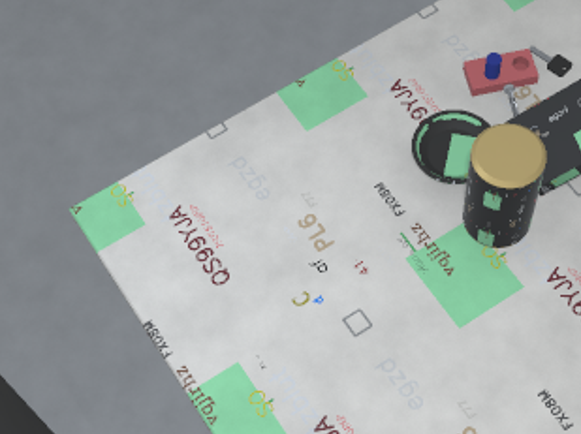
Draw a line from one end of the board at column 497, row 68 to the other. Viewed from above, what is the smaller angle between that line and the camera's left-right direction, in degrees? 11
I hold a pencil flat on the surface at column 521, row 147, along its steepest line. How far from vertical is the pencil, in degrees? 90
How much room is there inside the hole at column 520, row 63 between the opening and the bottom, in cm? 1
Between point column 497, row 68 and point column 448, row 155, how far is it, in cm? 10
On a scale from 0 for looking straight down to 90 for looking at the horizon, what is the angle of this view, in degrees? 29
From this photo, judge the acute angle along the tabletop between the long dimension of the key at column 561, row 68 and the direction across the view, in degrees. 43
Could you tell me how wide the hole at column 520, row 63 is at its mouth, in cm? 2
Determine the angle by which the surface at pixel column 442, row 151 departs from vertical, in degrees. 90
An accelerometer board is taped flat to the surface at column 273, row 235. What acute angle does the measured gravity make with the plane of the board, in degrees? 90
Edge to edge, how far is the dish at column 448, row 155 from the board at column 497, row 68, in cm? 3
